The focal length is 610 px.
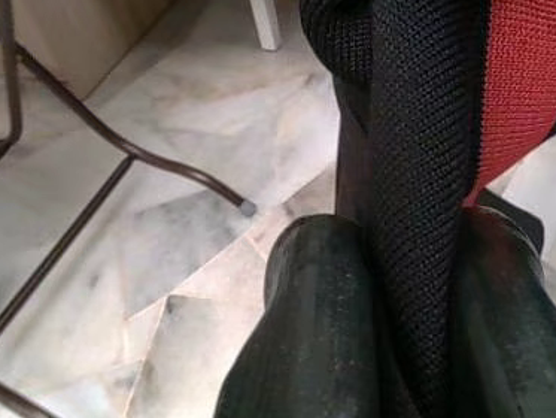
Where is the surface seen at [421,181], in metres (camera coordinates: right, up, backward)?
(0.016, 0.003, -0.068)

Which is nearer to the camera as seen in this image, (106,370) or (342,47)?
(342,47)

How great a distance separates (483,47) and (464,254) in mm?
25

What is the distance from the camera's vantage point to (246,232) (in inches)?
41.18

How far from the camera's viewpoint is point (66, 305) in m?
1.028

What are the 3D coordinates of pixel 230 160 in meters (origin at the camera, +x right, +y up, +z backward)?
(-0.087, 0.092, -1.170)

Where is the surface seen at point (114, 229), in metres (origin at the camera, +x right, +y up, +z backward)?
(-0.287, -0.036, -1.117)

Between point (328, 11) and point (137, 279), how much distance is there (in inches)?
39.16

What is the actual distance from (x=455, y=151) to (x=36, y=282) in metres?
0.935

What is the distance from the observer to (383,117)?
0.230ft

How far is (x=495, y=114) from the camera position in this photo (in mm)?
71

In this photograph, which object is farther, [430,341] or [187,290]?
[187,290]

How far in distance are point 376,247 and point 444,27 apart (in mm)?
27

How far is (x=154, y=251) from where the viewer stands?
3.487 ft

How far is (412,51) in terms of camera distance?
6.6cm

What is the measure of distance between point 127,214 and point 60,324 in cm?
22.8

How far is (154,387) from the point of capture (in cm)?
89.8

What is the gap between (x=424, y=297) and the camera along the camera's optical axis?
0.067 metres

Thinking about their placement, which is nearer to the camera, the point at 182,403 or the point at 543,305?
the point at 543,305

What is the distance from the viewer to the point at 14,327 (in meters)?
1.020
